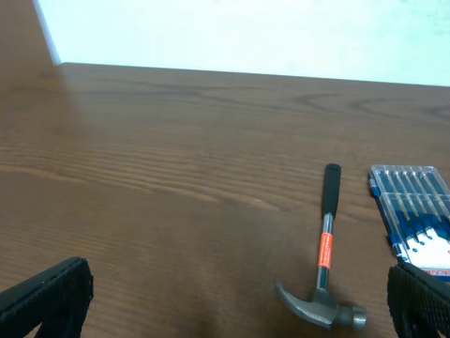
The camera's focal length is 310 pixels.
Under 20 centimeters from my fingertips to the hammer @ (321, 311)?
yes
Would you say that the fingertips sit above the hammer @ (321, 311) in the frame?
yes
